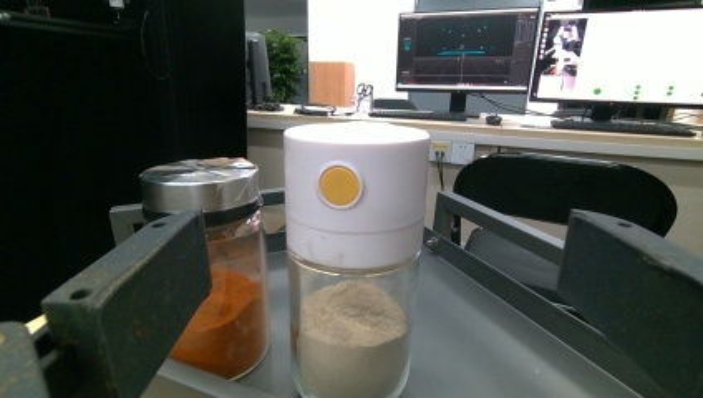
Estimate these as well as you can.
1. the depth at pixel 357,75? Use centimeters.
377.3 centimeters
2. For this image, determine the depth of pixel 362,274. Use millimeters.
151 millimeters
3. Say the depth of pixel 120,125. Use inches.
56.3 inches
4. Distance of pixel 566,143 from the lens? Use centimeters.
130.9 centimeters
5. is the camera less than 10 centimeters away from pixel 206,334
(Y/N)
N
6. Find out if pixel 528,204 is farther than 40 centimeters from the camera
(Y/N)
Y
